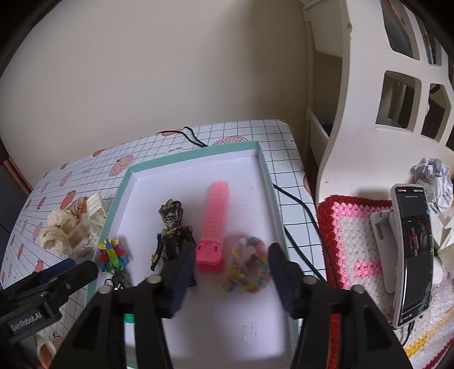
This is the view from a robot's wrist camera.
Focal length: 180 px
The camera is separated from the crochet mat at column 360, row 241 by 169 mm.
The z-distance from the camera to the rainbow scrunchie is 140 mm.
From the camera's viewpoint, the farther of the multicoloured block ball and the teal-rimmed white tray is the teal-rimmed white tray.
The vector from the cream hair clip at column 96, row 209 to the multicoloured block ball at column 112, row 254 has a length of 84 mm.
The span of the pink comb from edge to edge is 24 mm.
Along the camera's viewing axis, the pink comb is 178 mm out.
